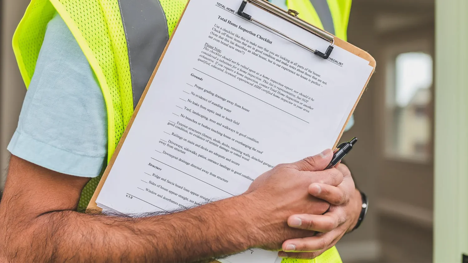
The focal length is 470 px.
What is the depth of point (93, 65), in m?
0.436
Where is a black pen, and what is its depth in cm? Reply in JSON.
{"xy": [341, 152], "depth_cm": 47.6}
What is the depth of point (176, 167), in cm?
47.2
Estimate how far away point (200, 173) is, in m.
0.471
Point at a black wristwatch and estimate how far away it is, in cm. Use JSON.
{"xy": [362, 210], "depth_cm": 62.6}
